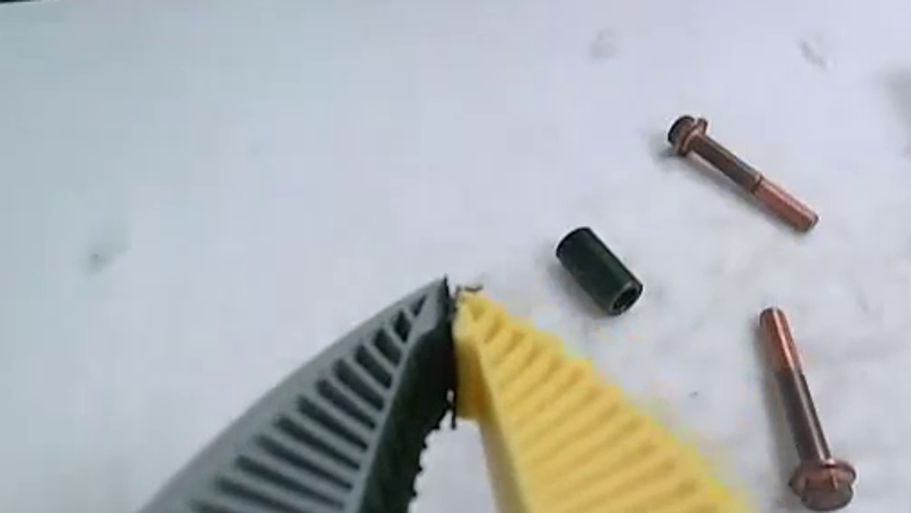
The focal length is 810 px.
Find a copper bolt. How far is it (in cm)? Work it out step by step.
Location: (688, 137)
Endpoints: (672, 124), (817, 218)
Span in pixels = √((817 − 672)² + (218 − 124)²) = 173 px
True span ≈ 7.2 cm
Depth = focal length × true span / span in pixels = 810 × 7.2 / 173 = 33.7 cm
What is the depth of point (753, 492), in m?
0.258
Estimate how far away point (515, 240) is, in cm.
33.4
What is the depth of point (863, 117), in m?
0.380
